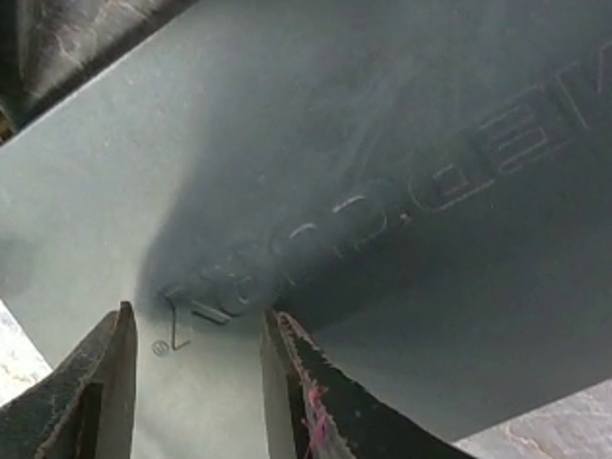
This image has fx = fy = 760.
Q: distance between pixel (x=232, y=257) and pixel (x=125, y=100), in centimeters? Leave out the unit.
3.7

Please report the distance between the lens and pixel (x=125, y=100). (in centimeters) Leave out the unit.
14.2

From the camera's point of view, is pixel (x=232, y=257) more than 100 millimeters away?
Yes.

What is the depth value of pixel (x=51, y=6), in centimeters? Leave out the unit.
16.3

